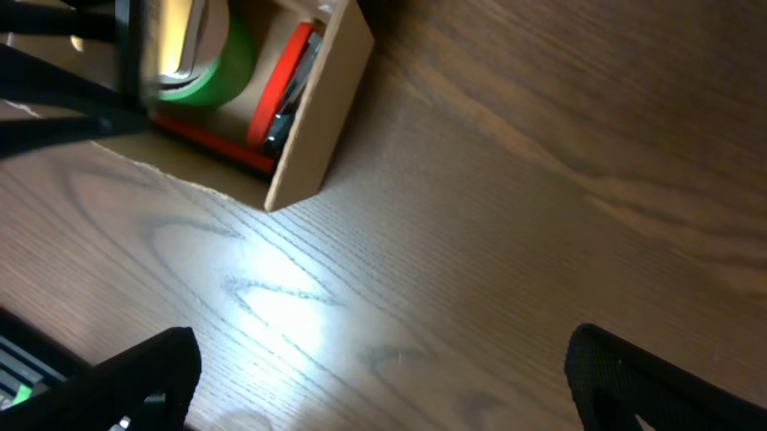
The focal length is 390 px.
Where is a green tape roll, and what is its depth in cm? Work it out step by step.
Pixel: (222, 82)
Endpoints: (189, 104), (251, 37)
Size in the image = √((251 − 189)² + (104 − 37)²) = 91 px
Real size ≈ 7.2 cm
Distance = focal length × real size ÷ size in the image = 390 × 7.2 ÷ 91 = 30.9 cm
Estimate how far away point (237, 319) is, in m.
0.355
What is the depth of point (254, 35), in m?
0.312
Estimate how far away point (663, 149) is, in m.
0.288
